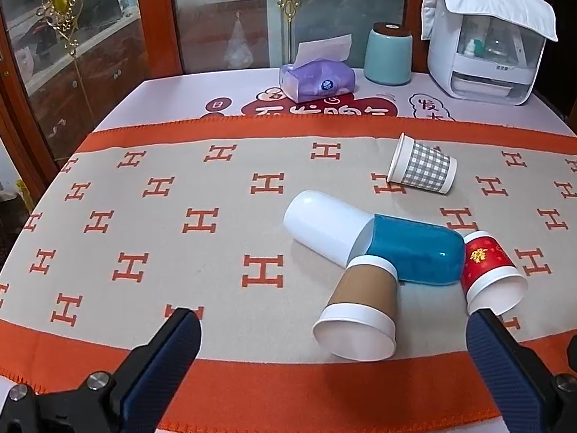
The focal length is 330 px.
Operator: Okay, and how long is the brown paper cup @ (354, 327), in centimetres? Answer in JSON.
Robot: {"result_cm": 9.8}
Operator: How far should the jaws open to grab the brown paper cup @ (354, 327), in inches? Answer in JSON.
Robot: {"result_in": 2.5}
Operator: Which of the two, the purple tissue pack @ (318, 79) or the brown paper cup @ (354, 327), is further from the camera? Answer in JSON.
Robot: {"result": "purple tissue pack"}
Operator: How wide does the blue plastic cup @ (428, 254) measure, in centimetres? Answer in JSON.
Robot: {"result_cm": 6.3}
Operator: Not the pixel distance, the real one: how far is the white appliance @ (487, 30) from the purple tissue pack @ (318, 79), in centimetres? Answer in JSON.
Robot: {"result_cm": 39.5}
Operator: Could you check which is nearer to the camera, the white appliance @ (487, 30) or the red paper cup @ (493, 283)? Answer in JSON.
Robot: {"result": "red paper cup"}
